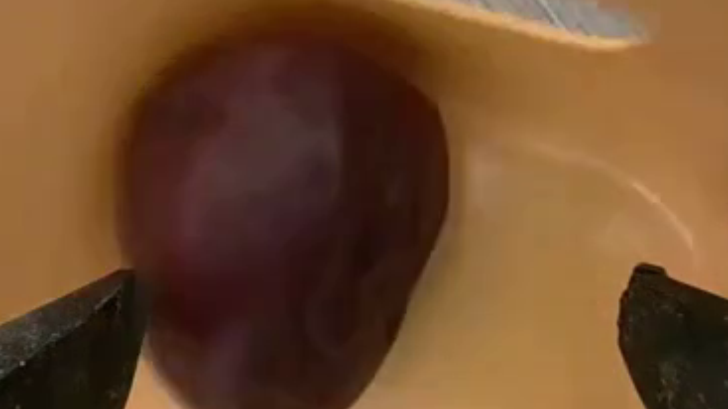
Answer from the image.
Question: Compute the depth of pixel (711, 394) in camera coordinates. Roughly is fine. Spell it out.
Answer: nine centimetres

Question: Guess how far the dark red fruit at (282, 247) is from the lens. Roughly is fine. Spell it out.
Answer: eleven centimetres

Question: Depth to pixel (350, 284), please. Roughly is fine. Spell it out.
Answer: twelve centimetres

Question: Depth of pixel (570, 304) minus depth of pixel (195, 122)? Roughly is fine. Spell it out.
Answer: two centimetres

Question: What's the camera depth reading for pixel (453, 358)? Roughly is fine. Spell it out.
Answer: fifteen centimetres

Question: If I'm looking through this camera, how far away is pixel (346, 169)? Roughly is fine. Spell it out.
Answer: eleven centimetres

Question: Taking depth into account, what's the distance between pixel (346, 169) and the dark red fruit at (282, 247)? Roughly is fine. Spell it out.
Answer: two centimetres

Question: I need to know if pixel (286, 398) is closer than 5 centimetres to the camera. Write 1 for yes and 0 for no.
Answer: 0

